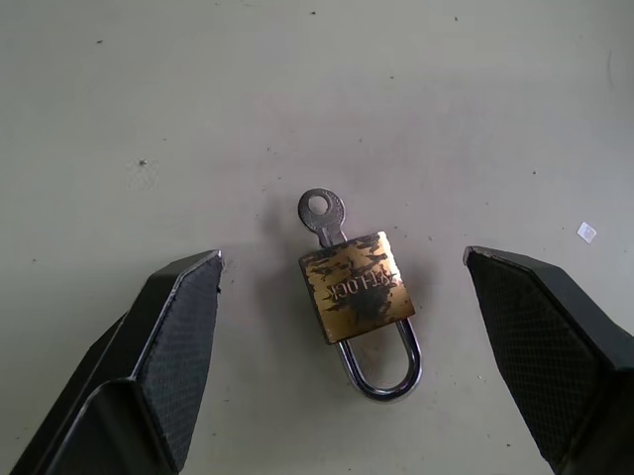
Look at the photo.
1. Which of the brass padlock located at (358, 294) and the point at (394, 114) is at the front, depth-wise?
The brass padlock located at (358, 294)
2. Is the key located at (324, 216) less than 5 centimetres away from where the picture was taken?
No
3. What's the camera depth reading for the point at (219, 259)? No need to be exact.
About 10 centimetres
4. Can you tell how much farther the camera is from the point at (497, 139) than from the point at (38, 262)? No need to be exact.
About 3 centimetres
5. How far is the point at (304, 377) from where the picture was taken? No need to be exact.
About 10 centimetres
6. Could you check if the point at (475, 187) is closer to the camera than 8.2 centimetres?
No
